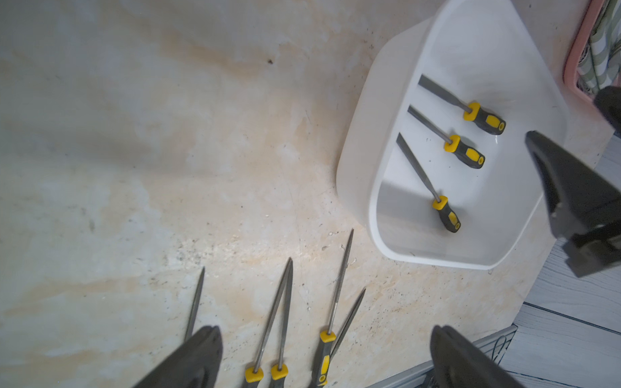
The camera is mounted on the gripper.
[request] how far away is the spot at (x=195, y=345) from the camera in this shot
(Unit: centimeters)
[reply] It's 7.9cm away.
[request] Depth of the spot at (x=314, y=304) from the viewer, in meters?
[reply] The camera is 0.229m from the spot at (x=314, y=304).
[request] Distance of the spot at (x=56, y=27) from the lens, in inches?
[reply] 4.1in, roughly.
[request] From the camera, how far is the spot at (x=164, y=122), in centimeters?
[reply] It's about 13.1cm away.
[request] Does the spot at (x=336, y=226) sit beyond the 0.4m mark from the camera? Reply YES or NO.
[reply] NO
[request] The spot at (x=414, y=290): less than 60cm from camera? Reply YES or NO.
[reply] YES
